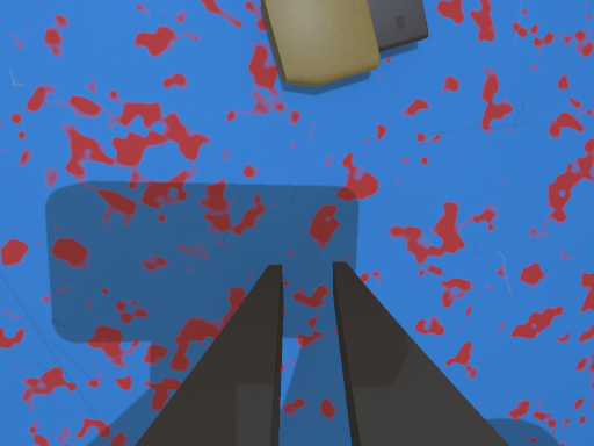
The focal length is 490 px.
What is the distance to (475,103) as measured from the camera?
10.6 cm

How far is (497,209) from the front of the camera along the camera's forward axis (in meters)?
0.11

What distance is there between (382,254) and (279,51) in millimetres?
49

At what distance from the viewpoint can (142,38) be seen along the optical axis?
93 millimetres

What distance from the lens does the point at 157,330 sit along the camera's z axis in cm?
10.5

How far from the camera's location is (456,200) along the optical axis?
0.11 m

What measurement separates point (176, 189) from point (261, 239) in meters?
0.02

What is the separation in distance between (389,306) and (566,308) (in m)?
0.05

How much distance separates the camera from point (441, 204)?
10.9cm

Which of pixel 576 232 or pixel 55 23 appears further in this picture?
pixel 576 232

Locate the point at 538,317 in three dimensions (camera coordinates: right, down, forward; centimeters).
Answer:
(5.9, 2.3, 12.0)

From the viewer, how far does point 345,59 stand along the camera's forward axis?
0.09m

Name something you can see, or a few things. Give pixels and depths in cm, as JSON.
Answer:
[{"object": "plug", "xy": [339, 35], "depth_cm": 9.1}]

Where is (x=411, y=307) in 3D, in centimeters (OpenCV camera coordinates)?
(2.6, 1.9, 11.4)

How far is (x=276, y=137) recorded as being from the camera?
10.1 cm

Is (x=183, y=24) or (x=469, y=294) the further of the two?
(x=469, y=294)

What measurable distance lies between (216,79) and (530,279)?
0.280ft

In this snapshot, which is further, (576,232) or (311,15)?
(576,232)
